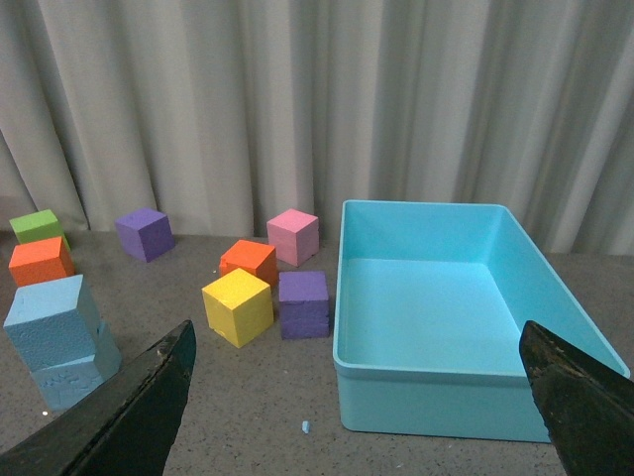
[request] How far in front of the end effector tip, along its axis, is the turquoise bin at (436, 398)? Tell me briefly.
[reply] Approx. 14.8cm.
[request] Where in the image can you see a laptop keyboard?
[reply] I'd need a view that shows the laptop keyboard, and this one doesn't.
